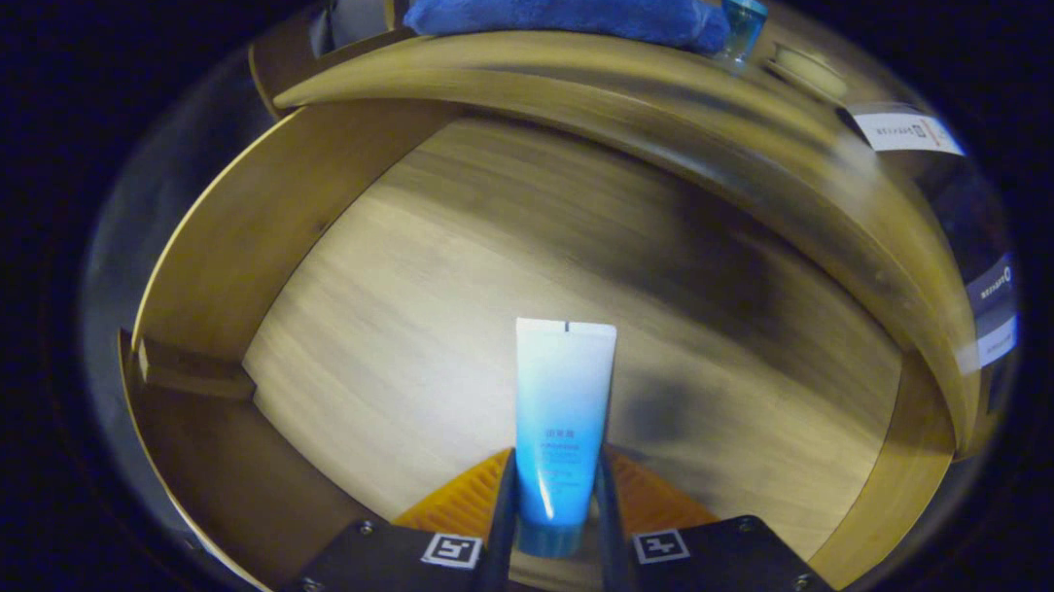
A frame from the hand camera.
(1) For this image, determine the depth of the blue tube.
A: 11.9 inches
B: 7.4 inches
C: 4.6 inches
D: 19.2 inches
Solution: C
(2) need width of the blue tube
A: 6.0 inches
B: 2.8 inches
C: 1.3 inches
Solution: C
